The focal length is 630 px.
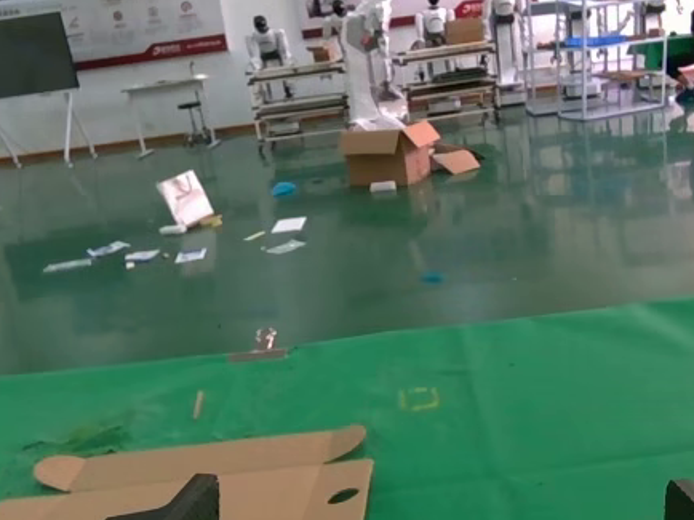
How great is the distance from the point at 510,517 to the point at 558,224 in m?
3.22

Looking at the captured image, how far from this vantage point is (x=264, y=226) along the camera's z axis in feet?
13.42

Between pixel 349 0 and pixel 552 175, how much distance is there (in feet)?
11.18

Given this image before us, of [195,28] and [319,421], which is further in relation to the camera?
[195,28]

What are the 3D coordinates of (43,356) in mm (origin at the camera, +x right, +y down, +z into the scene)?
(-1251, 394, 2737)

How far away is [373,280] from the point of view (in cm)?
306.1

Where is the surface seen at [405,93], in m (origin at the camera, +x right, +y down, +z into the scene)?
(0.577, -1.637, 6.066)

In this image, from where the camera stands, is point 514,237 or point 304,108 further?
point 304,108

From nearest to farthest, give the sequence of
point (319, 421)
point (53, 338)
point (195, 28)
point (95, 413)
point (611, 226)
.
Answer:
point (319, 421)
point (95, 413)
point (53, 338)
point (611, 226)
point (195, 28)

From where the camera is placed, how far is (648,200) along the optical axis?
3.66 metres

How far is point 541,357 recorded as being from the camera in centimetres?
66.5

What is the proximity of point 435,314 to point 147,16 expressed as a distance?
5324mm

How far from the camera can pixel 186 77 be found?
6.82m

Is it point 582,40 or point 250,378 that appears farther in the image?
point 582,40

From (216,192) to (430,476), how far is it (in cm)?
473.7

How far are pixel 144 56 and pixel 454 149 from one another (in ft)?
12.24

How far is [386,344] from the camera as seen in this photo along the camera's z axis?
0.75 metres

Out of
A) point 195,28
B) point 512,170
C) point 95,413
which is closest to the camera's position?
point 95,413

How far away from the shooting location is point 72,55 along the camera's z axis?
6.36 meters

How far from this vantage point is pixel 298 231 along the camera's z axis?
391.7cm

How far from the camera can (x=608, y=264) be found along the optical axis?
9.477 feet

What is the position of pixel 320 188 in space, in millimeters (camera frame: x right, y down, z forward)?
(-195, -556, 4841)

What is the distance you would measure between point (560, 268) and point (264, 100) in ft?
15.12
